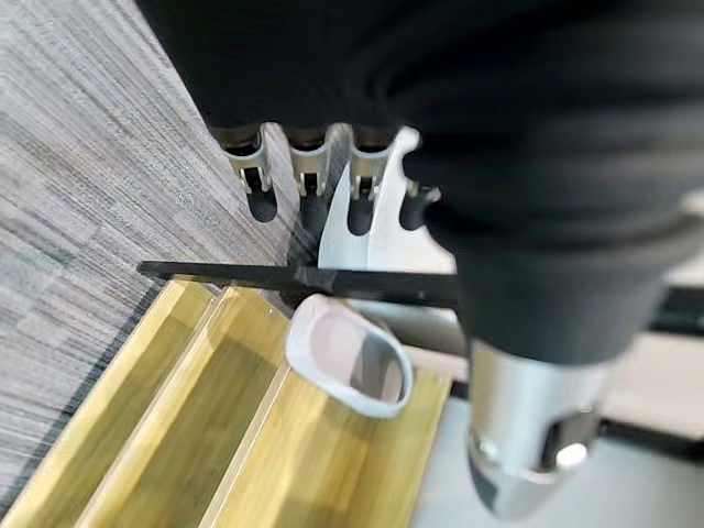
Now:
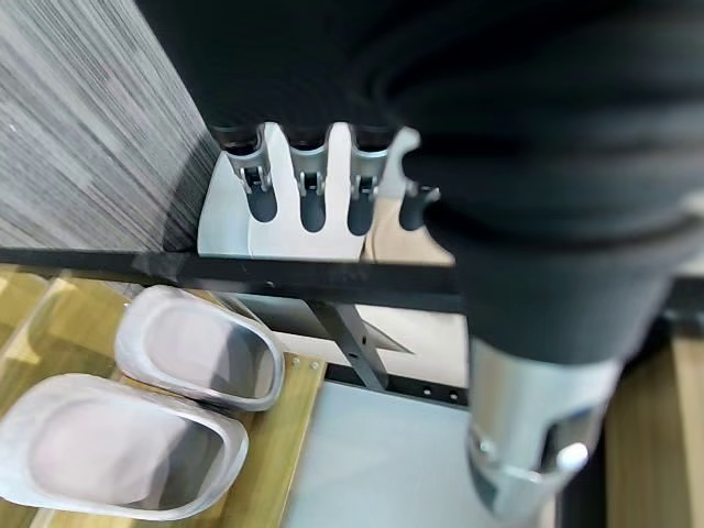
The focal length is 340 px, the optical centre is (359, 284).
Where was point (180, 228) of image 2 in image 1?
[301, 245]
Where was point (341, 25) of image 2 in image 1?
on the gripper
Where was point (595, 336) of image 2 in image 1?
on the gripper
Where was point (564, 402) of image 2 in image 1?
on the gripper
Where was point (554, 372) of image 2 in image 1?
on the gripper
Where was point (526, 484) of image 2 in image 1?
on the gripper
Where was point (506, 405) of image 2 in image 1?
on the gripper
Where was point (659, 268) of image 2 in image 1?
on the gripper
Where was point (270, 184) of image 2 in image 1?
on the gripper
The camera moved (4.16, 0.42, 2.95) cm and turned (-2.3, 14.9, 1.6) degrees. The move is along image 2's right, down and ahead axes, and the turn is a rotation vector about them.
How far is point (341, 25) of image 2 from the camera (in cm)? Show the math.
In image 1: it moves with the camera, so can't triangulate
Depth ≈ 5.1 cm
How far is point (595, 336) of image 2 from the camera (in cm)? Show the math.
In image 1: it moves with the camera, so can't triangulate
Depth ≈ 6.1 cm
